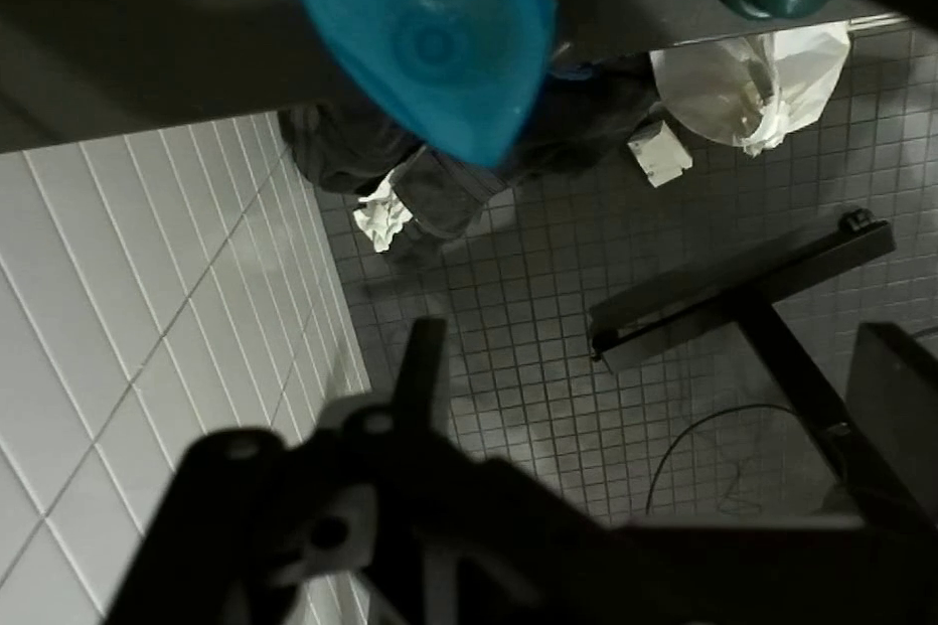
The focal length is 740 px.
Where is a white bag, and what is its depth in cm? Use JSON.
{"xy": [743, 87], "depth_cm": 103.7}
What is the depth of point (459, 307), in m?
1.542
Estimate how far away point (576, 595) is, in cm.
7.4
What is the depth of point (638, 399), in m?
1.676
